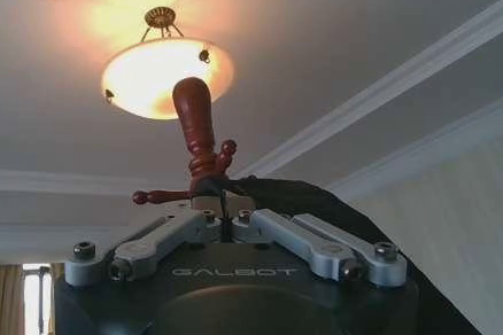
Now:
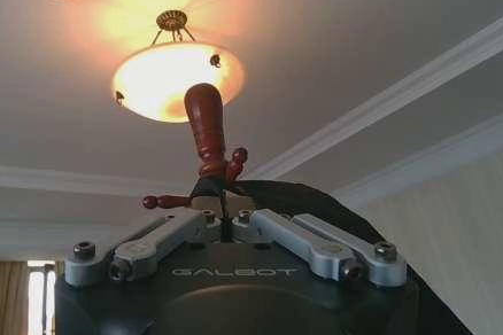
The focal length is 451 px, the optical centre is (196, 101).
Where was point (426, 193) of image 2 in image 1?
[418, 184]
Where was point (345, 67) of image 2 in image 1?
[334, 60]
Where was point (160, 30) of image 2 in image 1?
[148, 27]
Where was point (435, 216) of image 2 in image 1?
[428, 206]
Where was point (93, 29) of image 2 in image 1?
[81, 28]
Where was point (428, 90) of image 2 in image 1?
[417, 81]
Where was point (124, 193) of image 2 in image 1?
[118, 192]
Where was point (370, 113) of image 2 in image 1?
[360, 105]
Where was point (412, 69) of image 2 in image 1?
[401, 61]
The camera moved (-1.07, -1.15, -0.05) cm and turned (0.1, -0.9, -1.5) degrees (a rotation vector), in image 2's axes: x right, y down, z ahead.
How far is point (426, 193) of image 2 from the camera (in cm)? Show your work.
In image 1: (418, 184)
Lens distortion: small
Without the rotation = (418, 184) rotated by (-0.1, 0.9, 1.5) degrees = (425, 191)
Disparity in y = 191 - 193 = -2 px, too small to triangulate
Estimated depth ≈ 367.1 cm
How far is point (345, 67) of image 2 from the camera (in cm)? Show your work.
In image 1: (334, 60)
Lens distortion: small
Without the rotation = (334, 60) rotated by (-0.1, 0.9, 1.5) degrees = (343, 64)
Disparity in y = 64 - 67 = -3 px, too small to triangulate
Estimated depth ≈ 265.3 cm
